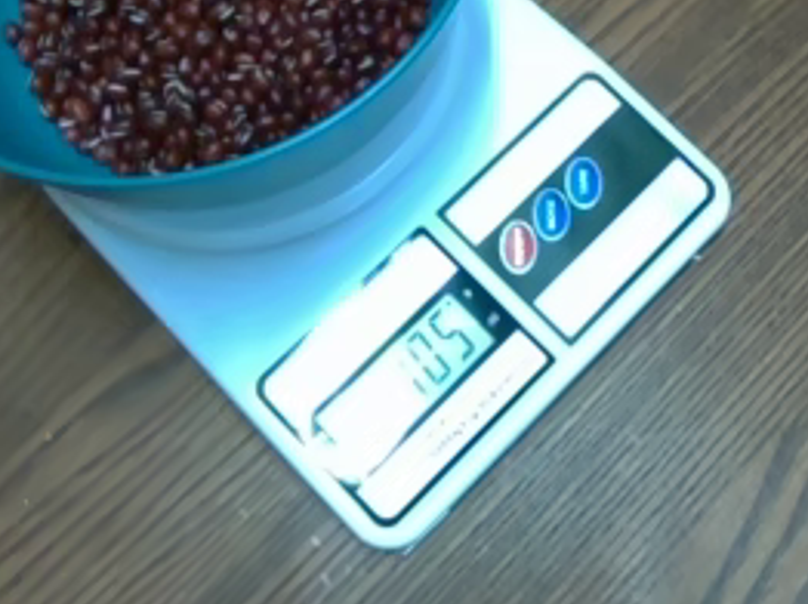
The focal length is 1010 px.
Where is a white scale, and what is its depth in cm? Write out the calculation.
Pixel: (390, 303)
Endpoints: (217, 384), (566, 36)
Apparent size = sqrt((566 - 217)**2 + (384 - 36)**2) = 493 px
Physical size ~ 15.0 cm
Distance from the camera = focal length * physical size / apparent size = 1010 * 15.0 / 493 = 30.7 cm
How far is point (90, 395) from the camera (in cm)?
30.4
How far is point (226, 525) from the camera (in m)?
0.290
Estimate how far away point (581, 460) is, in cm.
29.3
